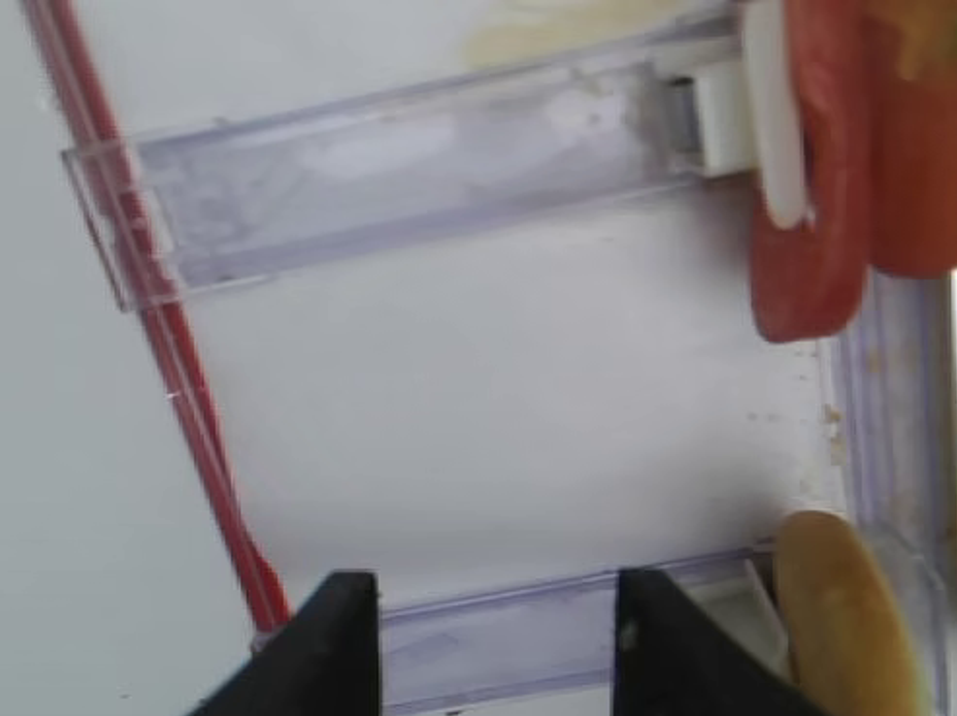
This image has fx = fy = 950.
**Question:** Approach-axis distance from fingertips to the tomato slices located at (878, 158), please.
A) 1.3 in B) 3.1 in C) 0.8 in D) 2.0 in
**Answer:** B

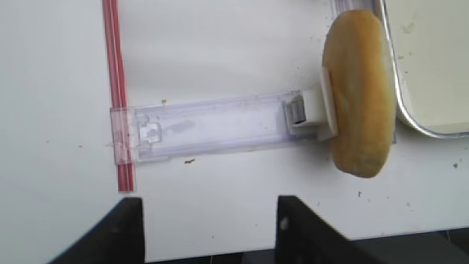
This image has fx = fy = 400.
**Question:** Approach-axis distance from fingertips to the red strip located at (114, 79), please.
A) 3.8 in B) 6.9 in C) 12.6 in D) 2.1 in
**Answer:** B

